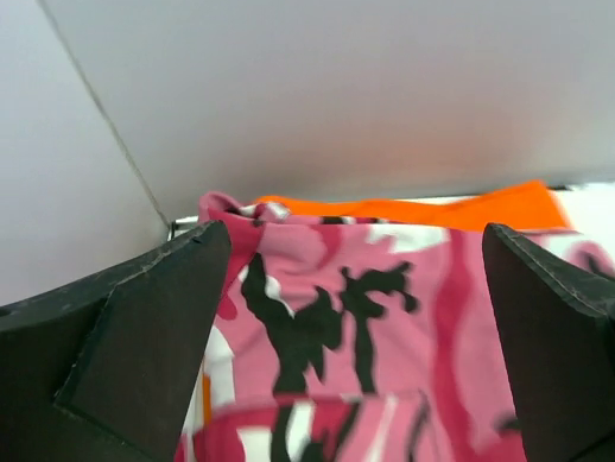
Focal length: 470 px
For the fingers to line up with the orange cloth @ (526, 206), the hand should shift 158 millimetres to the right.
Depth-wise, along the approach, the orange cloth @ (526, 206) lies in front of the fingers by 193 millimetres.
